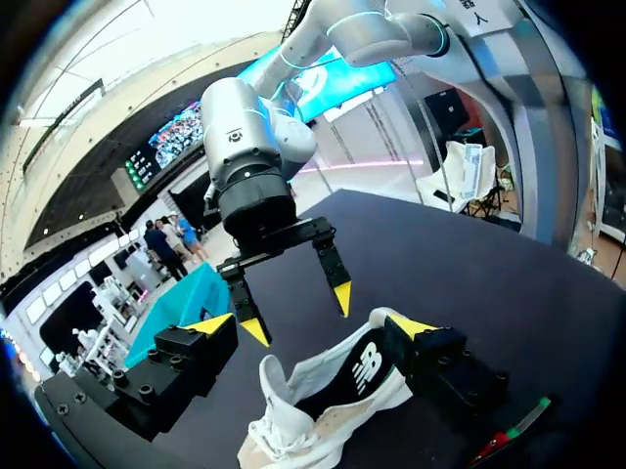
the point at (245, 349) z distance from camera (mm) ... 400
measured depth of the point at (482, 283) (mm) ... 238
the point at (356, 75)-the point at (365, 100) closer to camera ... point at (356, 75)
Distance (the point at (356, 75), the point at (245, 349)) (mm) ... 1512
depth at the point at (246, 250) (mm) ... 220
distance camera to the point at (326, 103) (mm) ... 1177
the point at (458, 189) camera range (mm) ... 1117
